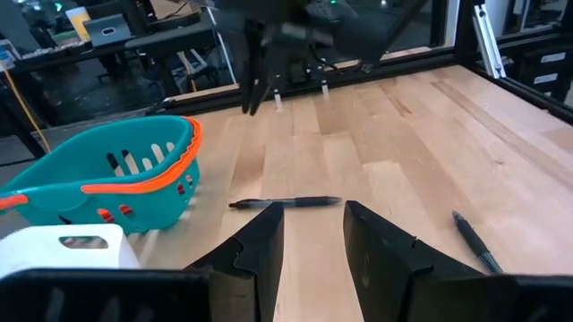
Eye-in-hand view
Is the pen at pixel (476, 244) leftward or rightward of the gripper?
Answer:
Right
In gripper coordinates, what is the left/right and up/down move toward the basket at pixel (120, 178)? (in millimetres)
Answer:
186mm to the left and 61mm down
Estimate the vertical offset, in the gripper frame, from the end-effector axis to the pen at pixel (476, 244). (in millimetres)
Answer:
103mm down
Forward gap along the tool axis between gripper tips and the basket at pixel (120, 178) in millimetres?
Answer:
179mm
